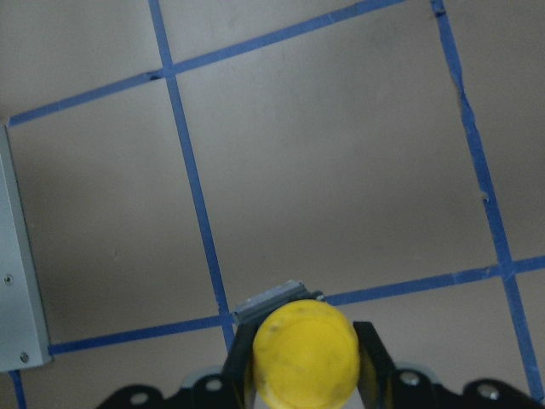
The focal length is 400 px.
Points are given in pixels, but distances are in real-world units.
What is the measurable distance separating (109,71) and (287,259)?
252 millimetres

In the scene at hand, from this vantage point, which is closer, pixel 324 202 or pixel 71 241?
pixel 324 202

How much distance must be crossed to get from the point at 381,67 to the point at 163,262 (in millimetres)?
264

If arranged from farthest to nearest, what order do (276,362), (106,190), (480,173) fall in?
(106,190)
(480,173)
(276,362)

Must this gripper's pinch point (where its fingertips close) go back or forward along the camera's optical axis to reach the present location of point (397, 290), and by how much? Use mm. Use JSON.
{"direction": "forward", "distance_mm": 172}

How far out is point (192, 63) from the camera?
1.213 feet

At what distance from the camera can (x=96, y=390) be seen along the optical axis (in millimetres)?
392

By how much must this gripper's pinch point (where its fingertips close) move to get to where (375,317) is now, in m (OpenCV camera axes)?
(0.074, 0.038, 0.176)

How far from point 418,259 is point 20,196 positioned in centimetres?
39.6

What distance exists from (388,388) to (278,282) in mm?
245

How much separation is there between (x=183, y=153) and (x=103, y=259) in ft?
0.434

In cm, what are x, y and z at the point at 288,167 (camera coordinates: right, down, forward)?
(1.2, -3.3, 35.1)

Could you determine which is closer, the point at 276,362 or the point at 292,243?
the point at 276,362

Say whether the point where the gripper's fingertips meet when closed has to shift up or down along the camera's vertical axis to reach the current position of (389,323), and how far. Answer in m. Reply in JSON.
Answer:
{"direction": "down", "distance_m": 0.042}

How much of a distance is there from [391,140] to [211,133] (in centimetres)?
16.0

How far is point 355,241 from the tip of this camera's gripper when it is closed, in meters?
0.190

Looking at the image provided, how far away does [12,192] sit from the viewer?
1.320 ft

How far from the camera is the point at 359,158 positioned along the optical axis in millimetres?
338

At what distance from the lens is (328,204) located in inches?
13.56

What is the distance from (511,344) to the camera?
0.314 metres

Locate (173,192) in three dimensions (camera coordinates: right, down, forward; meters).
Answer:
(-0.096, -0.012, 0.375)

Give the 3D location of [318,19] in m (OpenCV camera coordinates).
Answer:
(0.039, -0.161, 0.345)

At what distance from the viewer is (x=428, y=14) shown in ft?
1.068

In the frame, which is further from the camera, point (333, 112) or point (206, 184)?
point (206, 184)

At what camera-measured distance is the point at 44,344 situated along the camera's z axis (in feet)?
1.307

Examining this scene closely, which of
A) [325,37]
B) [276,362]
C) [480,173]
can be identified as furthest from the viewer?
[325,37]

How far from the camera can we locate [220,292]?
1.199 feet
